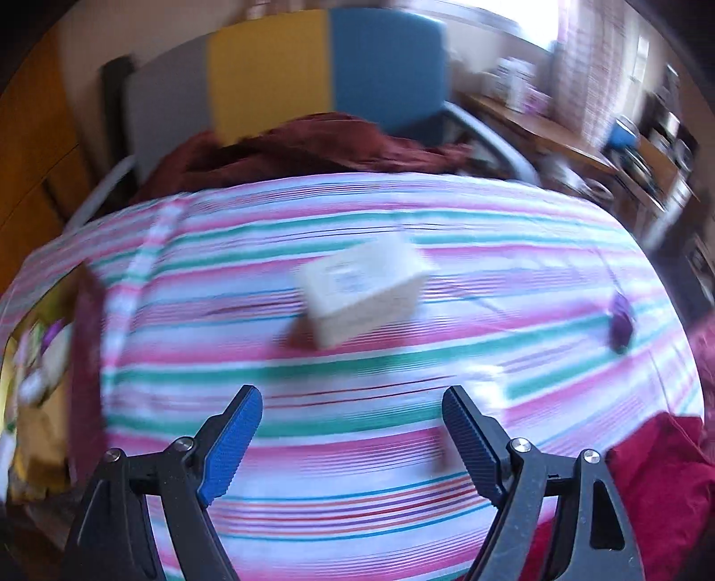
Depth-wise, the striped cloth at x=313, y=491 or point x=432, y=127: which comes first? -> the striped cloth at x=313, y=491
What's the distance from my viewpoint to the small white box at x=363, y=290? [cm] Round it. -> around 19 cm
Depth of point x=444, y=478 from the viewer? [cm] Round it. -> around 16 cm
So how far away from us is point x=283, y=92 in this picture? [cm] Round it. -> around 61 cm
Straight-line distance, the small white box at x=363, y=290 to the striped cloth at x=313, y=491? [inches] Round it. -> around 6 in
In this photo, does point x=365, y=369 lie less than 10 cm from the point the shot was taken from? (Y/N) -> N
